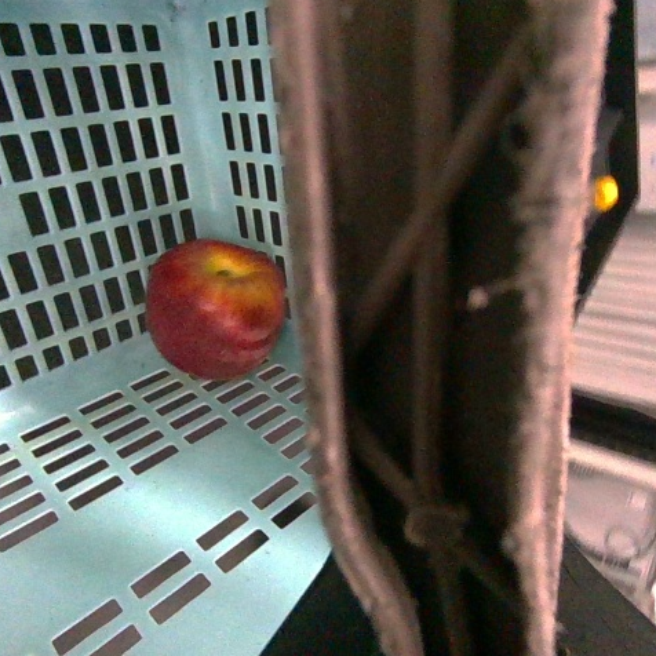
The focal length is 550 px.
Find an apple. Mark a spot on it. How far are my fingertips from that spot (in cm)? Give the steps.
Where the fingertips would meet: at (430, 448), depth ≈ 10.2 cm
Apple: at (218, 306), depth ≈ 29.5 cm
Forward = object depth − fingertip depth = 29.5 − 10.2 = 19.3 cm
Right of the fingertips ≈ -9.7 cm
Down from the fingertips ≈ -3.5 cm
Total distance = √(forward² + right² + down²) = √(19.3² + (-9.7)² + (-3.5)²) = 21.9 cm
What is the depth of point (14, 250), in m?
0.272
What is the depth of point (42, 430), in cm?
29.0
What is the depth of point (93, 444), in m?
0.283
